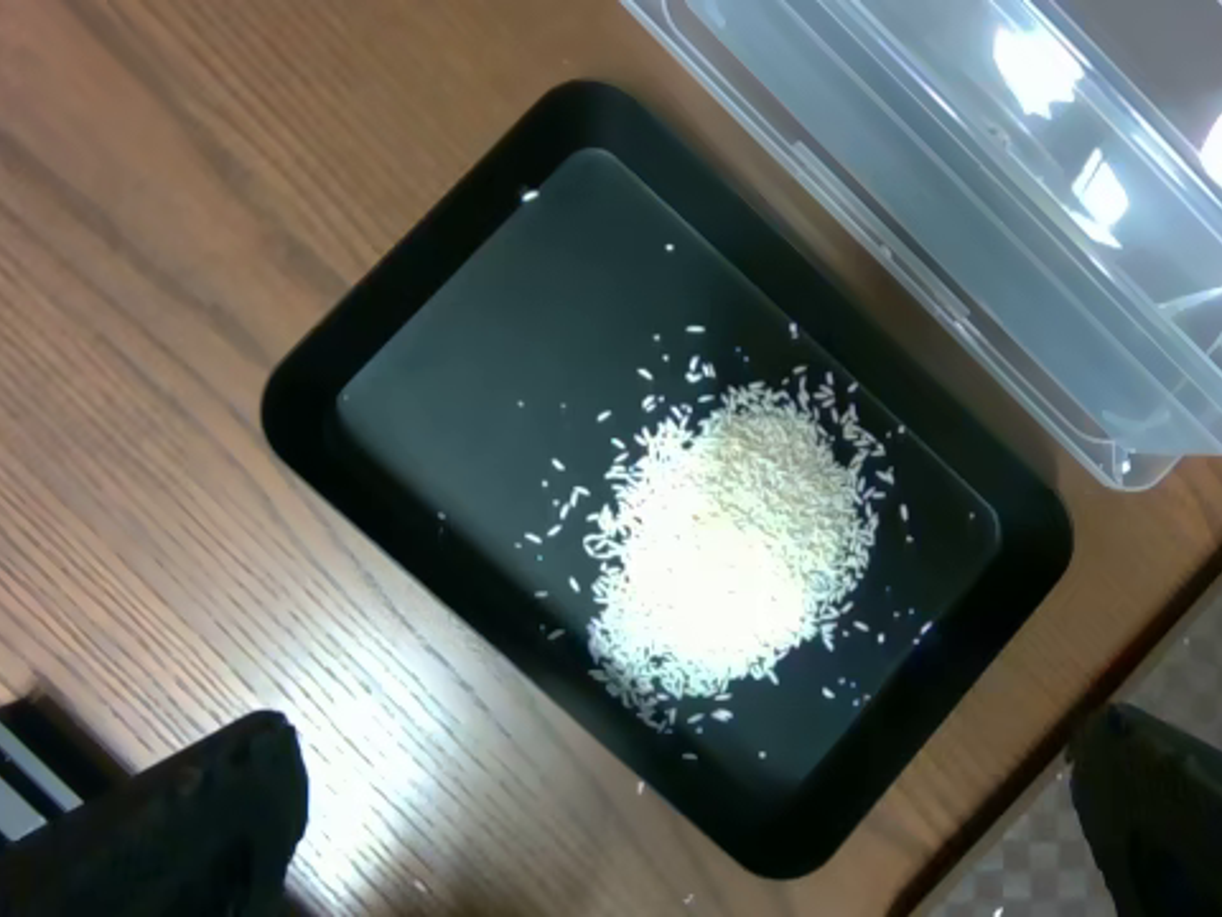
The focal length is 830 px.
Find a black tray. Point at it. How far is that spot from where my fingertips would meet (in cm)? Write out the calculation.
Where the fingertips would meet: pixel (674, 752), depth ≈ 9.5 cm
Black tray: pixel (426, 357), depth ≈ 33.9 cm
Forward = object depth - fingertip depth = 33.9 - 9.5 = 24.4 cm
Right of the fingertips ≈ -10.4 cm
Down from the fingertips ≈ -7.6 cm
Total distance = sqrt(forward^2 + right^2 + down^2) = sqrt(24.4^2 + (-10.4)^2 + (-7.6)^2) = 27.6 cm
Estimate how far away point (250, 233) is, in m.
0.34
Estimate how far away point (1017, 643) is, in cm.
36.1
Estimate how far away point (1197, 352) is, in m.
0.26
